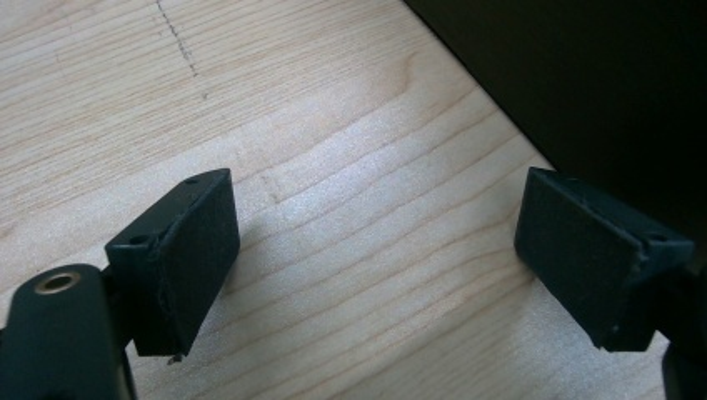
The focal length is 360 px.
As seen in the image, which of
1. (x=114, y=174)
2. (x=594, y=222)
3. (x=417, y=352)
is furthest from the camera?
(x=114, y=174)

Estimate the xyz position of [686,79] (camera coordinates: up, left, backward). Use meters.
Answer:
(0.023, -0.063, -0.069)

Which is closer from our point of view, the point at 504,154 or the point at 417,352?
the point at 417,352

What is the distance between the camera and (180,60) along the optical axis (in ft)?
0.42

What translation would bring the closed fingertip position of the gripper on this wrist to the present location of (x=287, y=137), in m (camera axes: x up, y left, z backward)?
(0.022, 0.031, -0.003)

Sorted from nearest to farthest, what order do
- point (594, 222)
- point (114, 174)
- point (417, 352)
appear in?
point (594, 222) → point (417, 352) → point (114, 174)

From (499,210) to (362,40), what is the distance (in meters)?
0.08

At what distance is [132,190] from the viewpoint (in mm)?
107

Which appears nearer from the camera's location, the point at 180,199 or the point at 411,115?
the point at 180,199

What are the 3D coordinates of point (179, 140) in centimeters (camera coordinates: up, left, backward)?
(1.9, 5.5, -11.4)

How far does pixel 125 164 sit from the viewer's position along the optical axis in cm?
11.0

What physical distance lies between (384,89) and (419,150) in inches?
1.04

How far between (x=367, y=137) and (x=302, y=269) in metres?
0.05

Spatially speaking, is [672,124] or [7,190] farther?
[7,190]

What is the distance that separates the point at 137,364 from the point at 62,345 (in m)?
0.04

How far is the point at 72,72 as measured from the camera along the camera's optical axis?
0.12 m

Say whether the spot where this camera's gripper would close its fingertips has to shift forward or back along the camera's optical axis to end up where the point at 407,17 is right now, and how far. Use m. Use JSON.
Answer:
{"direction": "forward", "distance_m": 0.025}

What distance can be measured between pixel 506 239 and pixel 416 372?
0.143ft

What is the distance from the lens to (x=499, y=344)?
0.09 meters

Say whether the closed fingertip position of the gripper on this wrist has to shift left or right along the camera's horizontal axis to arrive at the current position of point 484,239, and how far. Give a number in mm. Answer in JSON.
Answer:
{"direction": "right", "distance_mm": 27}

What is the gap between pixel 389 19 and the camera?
13.6 centimetres

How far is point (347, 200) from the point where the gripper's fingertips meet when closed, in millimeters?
13

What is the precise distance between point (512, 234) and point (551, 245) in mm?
24

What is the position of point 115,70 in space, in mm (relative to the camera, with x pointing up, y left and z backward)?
(46, 84, -126)

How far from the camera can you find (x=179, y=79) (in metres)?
0.12

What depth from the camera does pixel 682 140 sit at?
0.07 metres

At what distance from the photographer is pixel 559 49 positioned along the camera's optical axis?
8.9 centimetres
